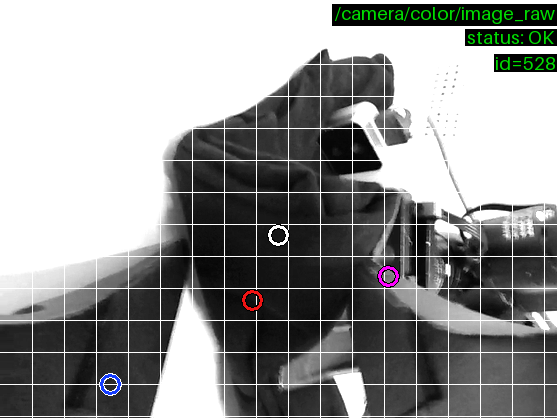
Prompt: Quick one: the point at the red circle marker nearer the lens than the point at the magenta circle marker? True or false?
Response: false

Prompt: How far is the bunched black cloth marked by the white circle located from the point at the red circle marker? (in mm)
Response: 33 millimetres

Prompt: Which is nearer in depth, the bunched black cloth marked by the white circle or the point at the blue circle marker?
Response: the point at the blue circle marker

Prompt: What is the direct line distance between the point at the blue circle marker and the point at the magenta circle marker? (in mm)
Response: 83 millimetres

